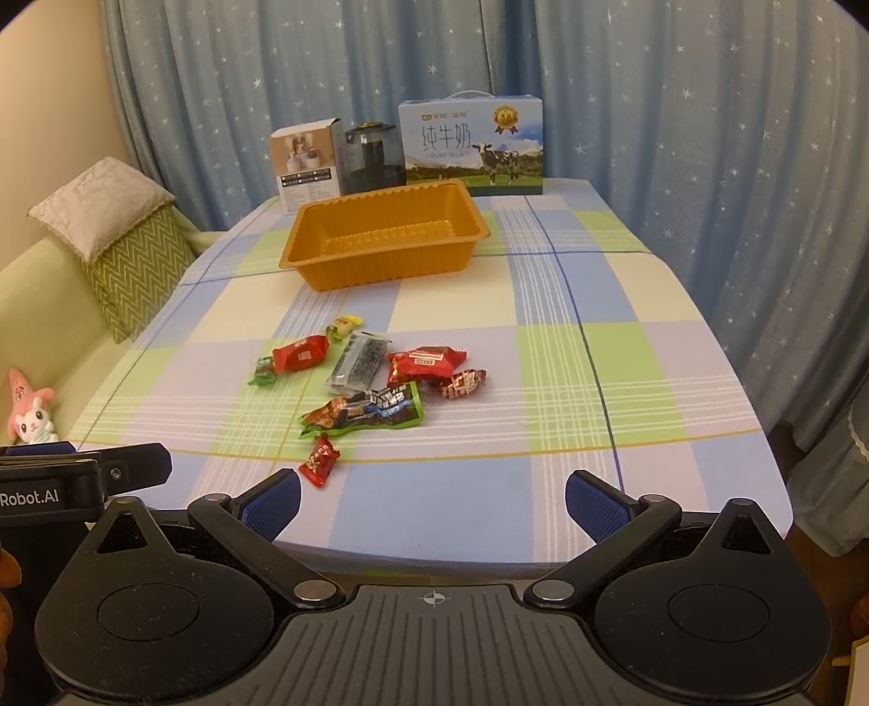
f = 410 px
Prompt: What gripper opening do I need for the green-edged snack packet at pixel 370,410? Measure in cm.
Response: about 3.0 cm

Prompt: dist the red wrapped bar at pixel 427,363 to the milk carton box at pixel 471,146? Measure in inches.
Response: about 21.5 in

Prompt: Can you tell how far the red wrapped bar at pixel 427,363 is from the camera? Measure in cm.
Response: about 36.2 cm

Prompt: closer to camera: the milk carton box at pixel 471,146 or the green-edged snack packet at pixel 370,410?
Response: the green-edged snack packet

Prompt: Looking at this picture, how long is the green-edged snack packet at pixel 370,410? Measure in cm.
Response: about 10.4 cm

